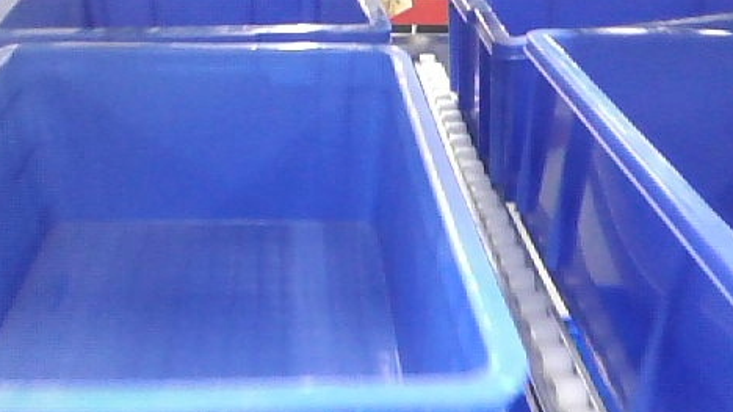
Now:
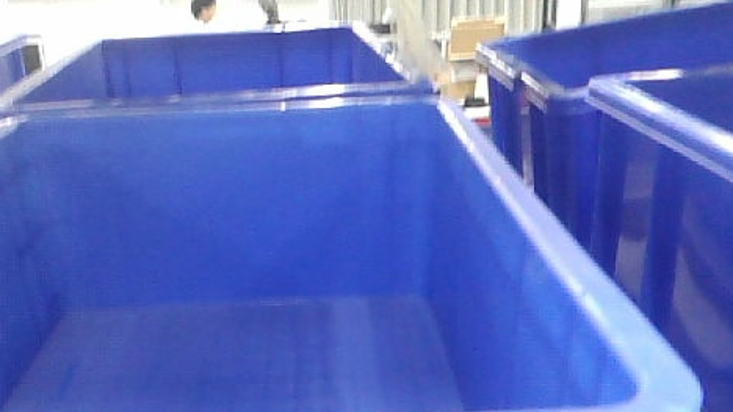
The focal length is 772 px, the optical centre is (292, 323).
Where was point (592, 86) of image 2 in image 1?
[529, 40]
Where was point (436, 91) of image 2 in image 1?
[392, 36]
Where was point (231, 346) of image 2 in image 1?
[203, 263]
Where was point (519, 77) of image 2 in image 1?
[473, 11]
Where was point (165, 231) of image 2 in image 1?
[144, 154]
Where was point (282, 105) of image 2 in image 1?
[253, 45]
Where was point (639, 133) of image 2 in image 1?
[558, 92]
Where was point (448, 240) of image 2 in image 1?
[393, 185]
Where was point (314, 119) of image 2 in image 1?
[281, 61]
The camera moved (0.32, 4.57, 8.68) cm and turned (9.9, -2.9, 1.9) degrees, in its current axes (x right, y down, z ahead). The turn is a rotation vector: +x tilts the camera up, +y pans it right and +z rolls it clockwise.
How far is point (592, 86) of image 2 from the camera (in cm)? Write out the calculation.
Match in image 1: (529, 40)
Lens distortion: small
With the camera's turn undone = (529, 40) rotated by (-9.9, 2.9, -1.9) degrees = (553, 172)
Disparity in y = 172 - 86 = 86 px
Pixels from centre = 172 - 323 = -151 px
Depth = (focal length * move down - pixels from centre * move ahead) / disparity = (772 * 4.57 - (-151) * 8.68) / 86 = (3528.04 - (-1310.68)) / 86 = 4838.72 / 86 = 56.3 cm
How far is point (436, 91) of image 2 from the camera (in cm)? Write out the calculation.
Match in image 1: (392, 36)
Lens distortion: small
With the camera's turn undone = (392, 36) rotated by (-9.9, 2.9, -1.9) degrees = (419, 175)
Disparity in y = 175 - 91 = 84 px
Pixels from centre = 175 - 323 = -148 px
Depth = (focal length * move down - pixels from centre * move ahead) / disparity = (772 * 4.57 - (-148) * 8.68) / 84 = (3528.04 - (-1284.64)) / 84 = 4812.68 / 84 = 57.3 cm
